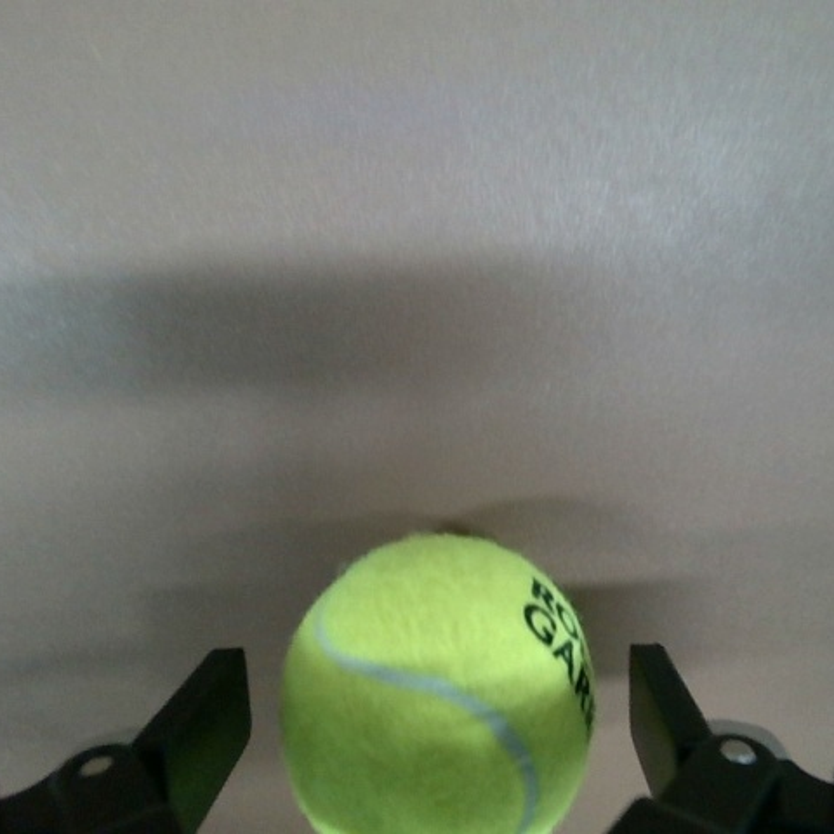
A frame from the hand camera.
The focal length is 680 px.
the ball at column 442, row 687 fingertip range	0.050m
